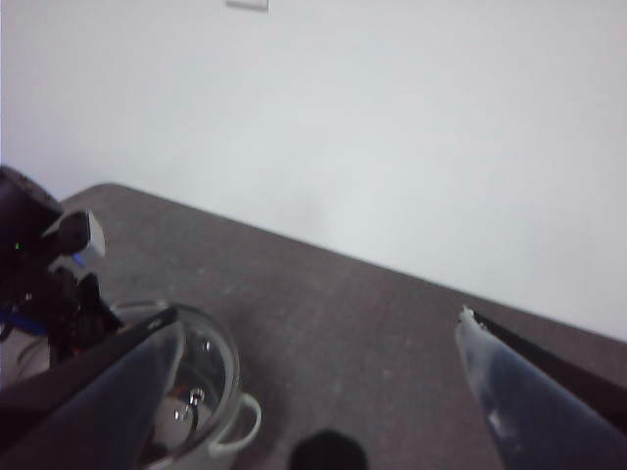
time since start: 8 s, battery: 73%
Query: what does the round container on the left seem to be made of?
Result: it looks like it's made of clear glass or see-through plastic.
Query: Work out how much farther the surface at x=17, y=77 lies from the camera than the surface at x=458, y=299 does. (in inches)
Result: Roughly 5.7 inches
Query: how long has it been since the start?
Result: 8 seconds
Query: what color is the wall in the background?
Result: the wall is white, with a slightly grayish look in this light.
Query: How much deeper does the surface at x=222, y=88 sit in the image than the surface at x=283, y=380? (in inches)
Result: Roughly 7.3 inches
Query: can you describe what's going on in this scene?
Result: a dim view shows a dark surface in front of a plain pale wall. on the left there's a round container with a light-colored handle and some items inside, with a dark jointed mechanical-looking thing reaching in next to it. blurry gripper fingers poke in from the lower left and lower right.
